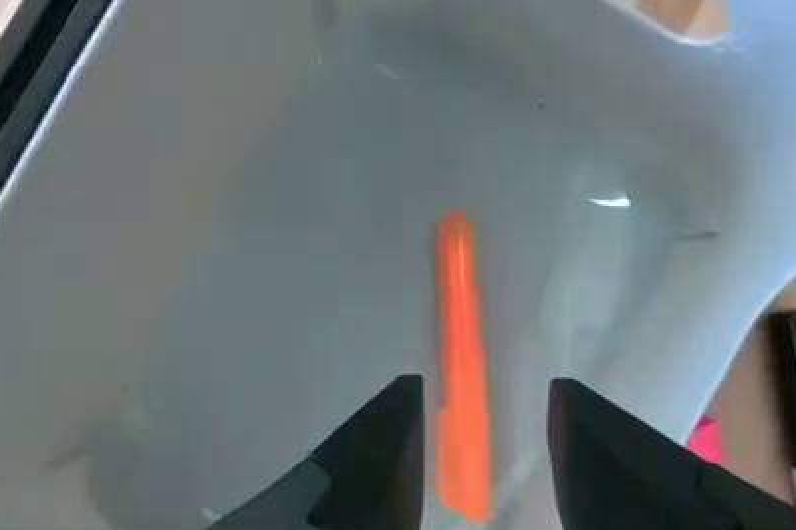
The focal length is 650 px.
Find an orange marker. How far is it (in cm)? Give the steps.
Location: (461, 384)
Edge pixels: (464, 213), (464, 517)
Span in pixels = 517 - 213 = 304 px
Physical span: about 8.4 cm
Distance from the camera = focal length * physical span / span in pixels = 650 * 8.4 / 304 = 18.0 cm
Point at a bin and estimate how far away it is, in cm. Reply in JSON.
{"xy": [239, 235], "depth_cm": 17.8}
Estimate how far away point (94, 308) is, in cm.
15.6
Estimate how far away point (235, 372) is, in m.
0.18
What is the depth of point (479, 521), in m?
0.18
